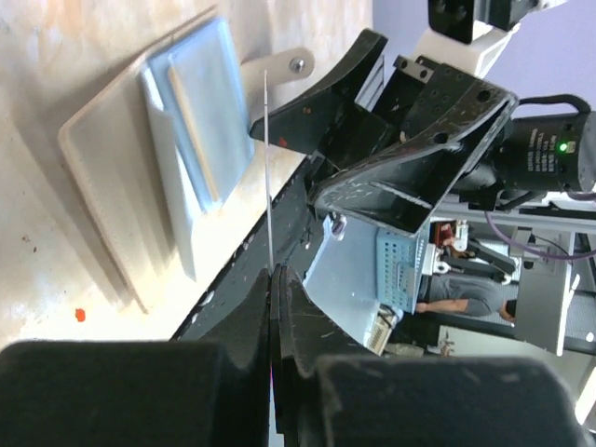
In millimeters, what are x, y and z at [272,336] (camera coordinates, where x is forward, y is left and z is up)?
(87, 6, -24)

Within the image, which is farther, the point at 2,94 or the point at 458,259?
the point at 458,259

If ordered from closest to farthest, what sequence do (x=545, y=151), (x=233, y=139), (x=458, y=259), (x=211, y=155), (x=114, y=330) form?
(x=114, y=330) < (x=211, y=155) < (x=233, y=139) < (x=545, y=151) < (x=458, y=259)

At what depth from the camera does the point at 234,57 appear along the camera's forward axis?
0.255m

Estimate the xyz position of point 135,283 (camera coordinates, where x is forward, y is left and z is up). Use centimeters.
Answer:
(20.5, 8.5, -3.1)

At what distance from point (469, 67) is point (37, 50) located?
0.813 ft

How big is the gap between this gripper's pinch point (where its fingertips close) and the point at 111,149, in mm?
100

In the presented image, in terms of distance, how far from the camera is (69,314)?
0.170m

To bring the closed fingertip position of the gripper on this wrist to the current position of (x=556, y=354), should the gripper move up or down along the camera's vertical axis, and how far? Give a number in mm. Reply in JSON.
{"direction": "down", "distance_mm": 277}

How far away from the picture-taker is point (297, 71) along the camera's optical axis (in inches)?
11.77

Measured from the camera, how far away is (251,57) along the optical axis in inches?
11.44

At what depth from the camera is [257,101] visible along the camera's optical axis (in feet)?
0.994

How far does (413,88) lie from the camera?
0.950ft

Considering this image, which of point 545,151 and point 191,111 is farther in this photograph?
point 545,151

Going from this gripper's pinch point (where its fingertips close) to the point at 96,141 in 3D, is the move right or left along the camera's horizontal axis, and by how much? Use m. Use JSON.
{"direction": "left", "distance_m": 0.081}

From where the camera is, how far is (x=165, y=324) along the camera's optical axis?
0.234 metres

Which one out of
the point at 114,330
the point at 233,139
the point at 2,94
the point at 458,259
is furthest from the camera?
the point at 458,259

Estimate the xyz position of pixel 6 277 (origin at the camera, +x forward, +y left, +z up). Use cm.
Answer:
(14.2, 10.7, -2.0)

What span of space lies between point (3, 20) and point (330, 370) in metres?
0.162

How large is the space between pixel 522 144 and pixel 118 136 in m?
0.266

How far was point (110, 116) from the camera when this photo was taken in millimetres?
178

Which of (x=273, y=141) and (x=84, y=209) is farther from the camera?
(x=273, y=141)

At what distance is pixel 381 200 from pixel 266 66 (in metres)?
0.139

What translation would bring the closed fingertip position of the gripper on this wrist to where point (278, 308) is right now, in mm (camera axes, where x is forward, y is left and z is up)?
(-45, -2, -3)

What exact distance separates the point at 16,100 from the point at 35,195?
3.5 centimetres

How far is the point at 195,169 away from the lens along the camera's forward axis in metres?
0.226

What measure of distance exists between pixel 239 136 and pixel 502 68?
0.563 m
